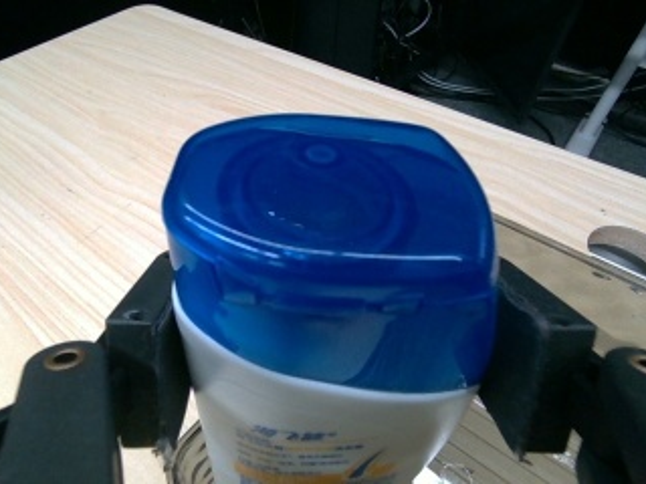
<question>Taking the bottle @ (x=332, y=293) as the reference, how far behind it is the surface at (x=184, y=81) in depth? In inches, please.</question>
<answer>13.0</answer>
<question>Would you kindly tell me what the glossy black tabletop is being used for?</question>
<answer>The tabletop is actually a light wood-grain colour rather than glossy black, and its purpose isn't clear from the photo.</answer>
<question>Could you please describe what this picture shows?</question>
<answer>A black two-fingered gripper is holding a white bottle with a translucent blue cap near a light wood-grain tabletop, with cables visible in the dark background.</answer>
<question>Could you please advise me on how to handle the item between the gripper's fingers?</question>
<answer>Keep it upright and grip it firmly but gently from both sides, without squeezing too hard.</answer>
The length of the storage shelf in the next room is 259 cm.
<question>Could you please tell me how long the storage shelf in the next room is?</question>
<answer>The storage shelf in the next room is 259 cm long.</answer>
